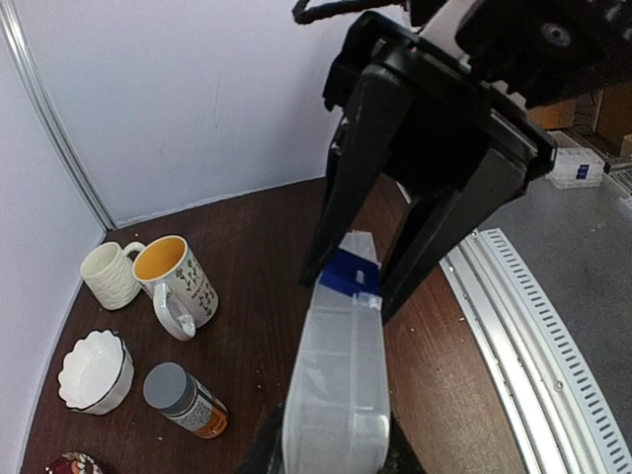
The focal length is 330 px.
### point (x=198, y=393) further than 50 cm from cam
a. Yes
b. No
b. No

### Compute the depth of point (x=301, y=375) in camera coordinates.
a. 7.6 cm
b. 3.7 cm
a. 7.6 cm

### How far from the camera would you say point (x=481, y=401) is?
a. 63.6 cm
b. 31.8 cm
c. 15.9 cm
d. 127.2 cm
b. 31.8 cm

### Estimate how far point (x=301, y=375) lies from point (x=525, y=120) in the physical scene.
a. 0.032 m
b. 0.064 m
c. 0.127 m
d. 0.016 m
c. 0.127 m

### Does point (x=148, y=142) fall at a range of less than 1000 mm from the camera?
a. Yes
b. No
a. Yes

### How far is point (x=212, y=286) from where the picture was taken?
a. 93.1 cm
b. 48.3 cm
b. 48.3 cm

